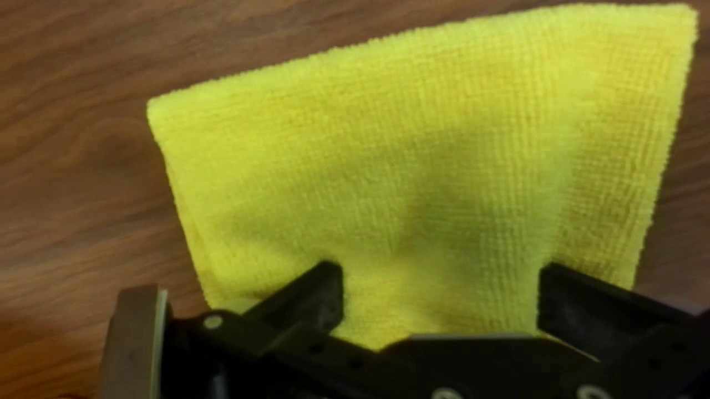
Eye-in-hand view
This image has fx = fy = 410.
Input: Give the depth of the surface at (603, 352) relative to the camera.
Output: 8.4cm
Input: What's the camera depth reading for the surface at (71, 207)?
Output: 16.5cm
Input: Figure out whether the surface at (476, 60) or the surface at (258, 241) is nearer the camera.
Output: the surface at (476, 60)
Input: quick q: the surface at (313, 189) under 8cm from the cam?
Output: no
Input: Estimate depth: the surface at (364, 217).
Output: 14.2cm
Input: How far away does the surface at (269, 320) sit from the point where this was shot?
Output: 10.3cm
